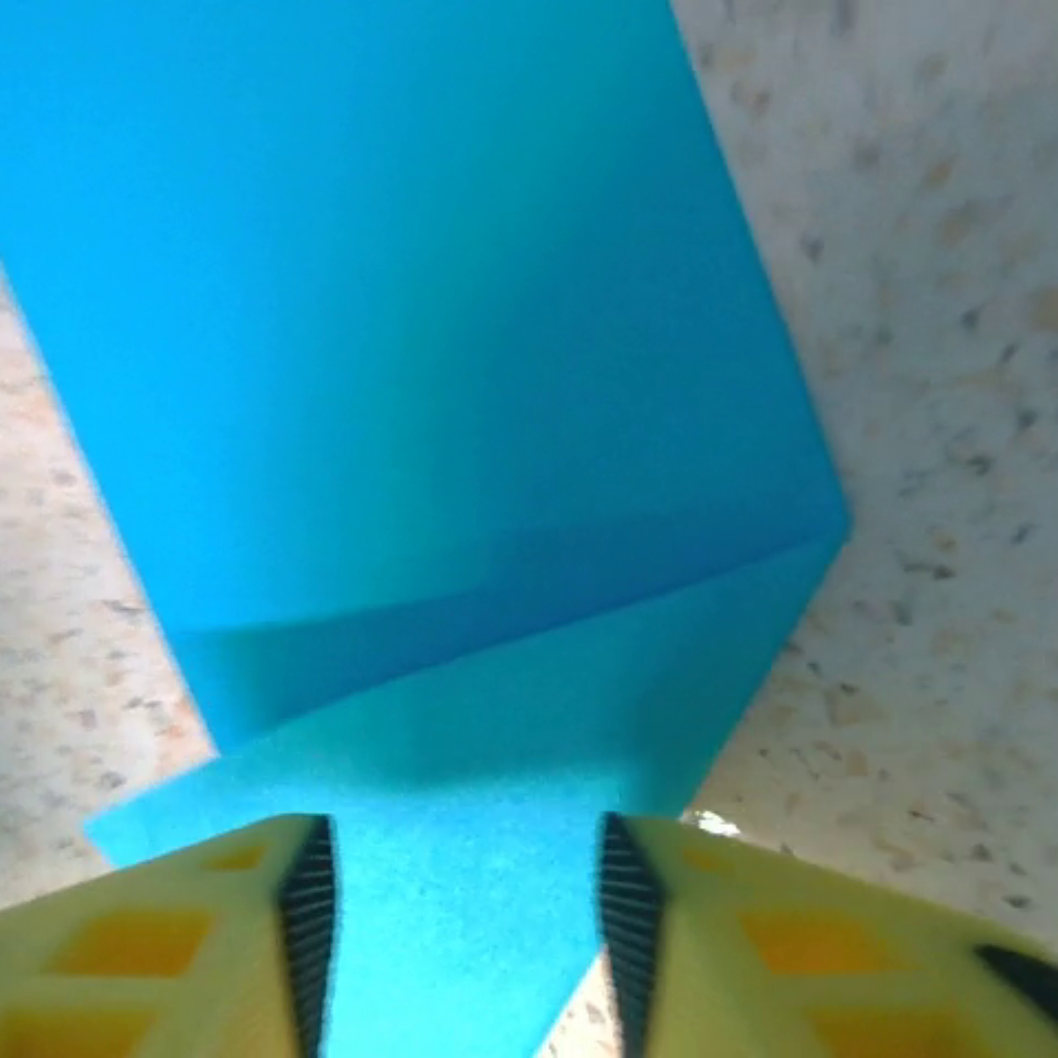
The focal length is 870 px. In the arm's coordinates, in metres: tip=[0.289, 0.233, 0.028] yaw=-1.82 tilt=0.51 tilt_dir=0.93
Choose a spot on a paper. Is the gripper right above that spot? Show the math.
Paper: at (393, 292)
Going straight down, the gripper lands at: (526, 789)
Offset right in the picture ≈ -0.016 m
Offset up in the picture ≈ 0.060 m
Picture right, in the arm's axes = (cos(yaw), sin(yaw)) = (cos(-1.82), sin(-1.82)) = (-0.247, -0.969)
Picture up, in the arm's axes = (-sin(yaw), cos(yaw)) = (0.969, -0.247)
Move = offset right × picture right + offset up × picture up = -0.016 × (-0.247, -0.969) + 0.060 × (0.969, -0.247) = (0.062, 0.001) m
Goal = tip + move = (0.289, 0.233) + (0.062, 0.001) = (0.351, 0.234) m
Distance to move = √(0.062² + 0.001²) = 0.062 m
Lined up (within 0.02 m)? 0.062 ≥ 0.02, so no
